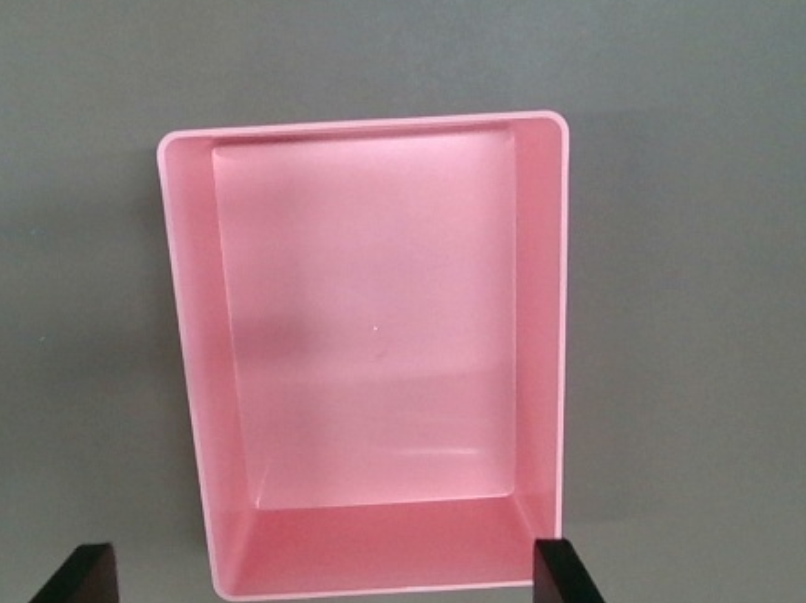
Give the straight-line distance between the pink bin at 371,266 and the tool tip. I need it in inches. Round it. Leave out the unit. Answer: 15
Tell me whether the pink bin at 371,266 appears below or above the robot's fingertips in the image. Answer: above
